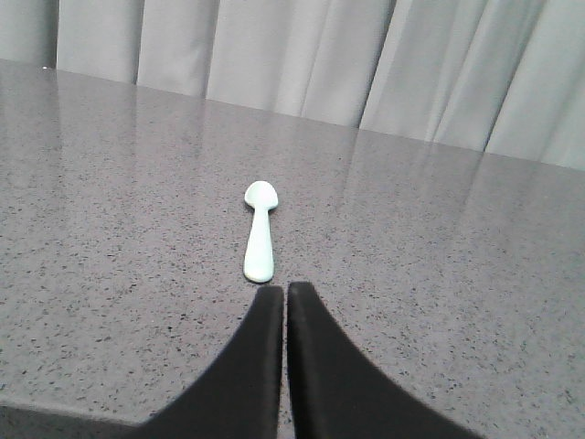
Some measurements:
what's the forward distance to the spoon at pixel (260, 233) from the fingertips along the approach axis 229 mm or so.
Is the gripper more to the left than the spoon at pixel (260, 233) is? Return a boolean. False
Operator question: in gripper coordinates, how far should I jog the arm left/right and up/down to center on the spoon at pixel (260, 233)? It's 12 mm to the left and 87 mm down.
